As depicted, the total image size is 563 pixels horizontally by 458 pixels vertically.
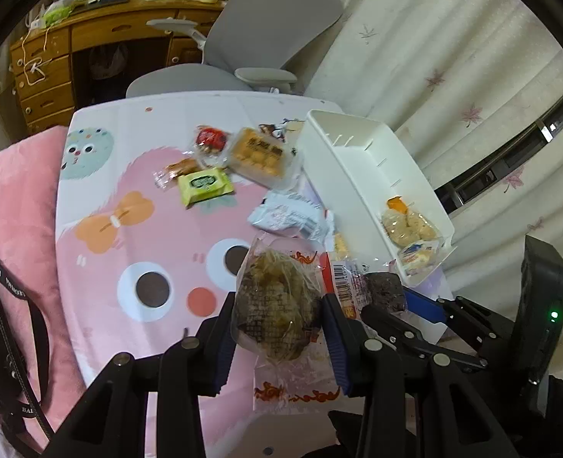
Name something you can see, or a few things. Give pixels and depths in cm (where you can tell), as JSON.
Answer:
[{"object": "clear-wrapped brown pastry", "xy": [276, 302]}, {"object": "small orange wrapper", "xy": [182, 168], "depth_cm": 29.7}, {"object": "bin", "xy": [353, 172]}, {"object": "pink cartoon table", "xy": [134, 195], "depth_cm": 27.0}]

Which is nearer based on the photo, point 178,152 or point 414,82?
point 178,152

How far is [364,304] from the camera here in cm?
17.9

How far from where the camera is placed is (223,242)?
29.2cm

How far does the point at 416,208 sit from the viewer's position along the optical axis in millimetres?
460

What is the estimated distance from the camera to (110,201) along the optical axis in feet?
0.827

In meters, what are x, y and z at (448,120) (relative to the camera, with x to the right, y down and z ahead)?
(0.372, -0.248, 0.391)

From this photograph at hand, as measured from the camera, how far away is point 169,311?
0.228 m

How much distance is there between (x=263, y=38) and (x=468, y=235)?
0.878 m

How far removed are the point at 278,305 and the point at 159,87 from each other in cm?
89.8

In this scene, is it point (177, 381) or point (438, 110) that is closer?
point (177, 381)

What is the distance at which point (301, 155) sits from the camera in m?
0.398

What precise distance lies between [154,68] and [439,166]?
1498 mm

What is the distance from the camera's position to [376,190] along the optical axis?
47.6 cm

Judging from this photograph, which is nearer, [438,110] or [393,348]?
[393,348]

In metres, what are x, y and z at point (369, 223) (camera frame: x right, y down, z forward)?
(0.118, -0.008, 0.303)

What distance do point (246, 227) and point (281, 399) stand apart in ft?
0.766

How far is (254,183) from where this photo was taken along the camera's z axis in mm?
354
